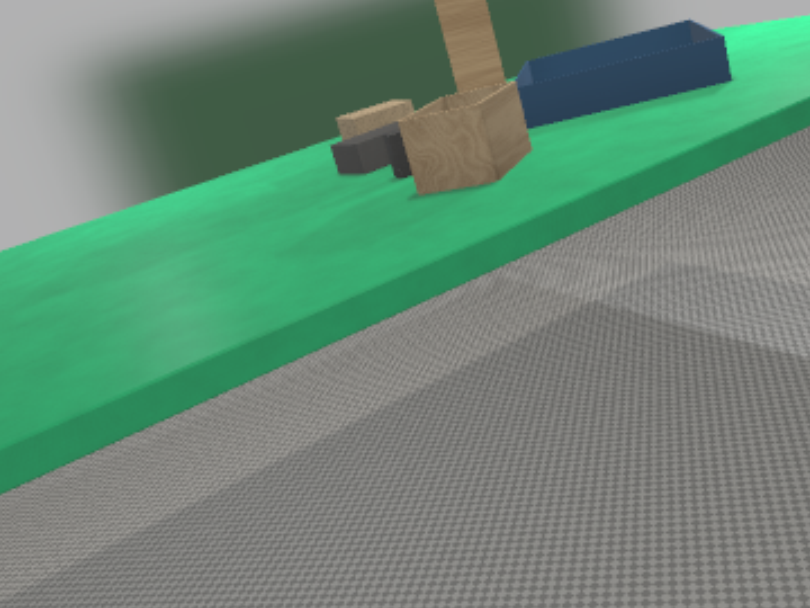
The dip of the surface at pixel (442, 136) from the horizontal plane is 90 deg.
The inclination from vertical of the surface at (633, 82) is 0 deg.
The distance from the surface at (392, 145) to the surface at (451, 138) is 16 centimeters.
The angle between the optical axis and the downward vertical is 71 deg.
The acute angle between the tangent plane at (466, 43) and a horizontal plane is 90 deg.
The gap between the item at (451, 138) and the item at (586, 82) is 13 centimeters.
